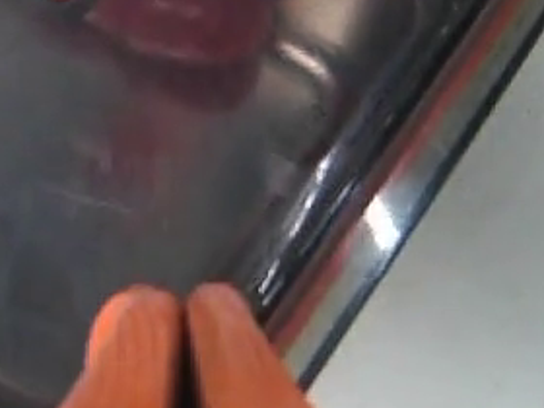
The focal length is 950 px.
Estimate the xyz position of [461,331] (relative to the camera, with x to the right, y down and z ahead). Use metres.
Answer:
(0.039, 0.026, 0.212)

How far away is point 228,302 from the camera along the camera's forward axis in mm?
113

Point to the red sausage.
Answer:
[175, 14]

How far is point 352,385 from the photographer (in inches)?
8.11

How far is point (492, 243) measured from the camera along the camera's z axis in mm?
218

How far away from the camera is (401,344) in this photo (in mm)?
210

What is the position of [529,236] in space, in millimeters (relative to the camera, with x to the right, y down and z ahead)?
(56, 7, 219)

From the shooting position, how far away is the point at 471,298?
0.702 feet

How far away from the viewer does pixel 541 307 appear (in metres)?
0.214

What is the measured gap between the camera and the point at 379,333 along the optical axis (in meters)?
0.210

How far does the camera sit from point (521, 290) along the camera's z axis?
21.5 cm
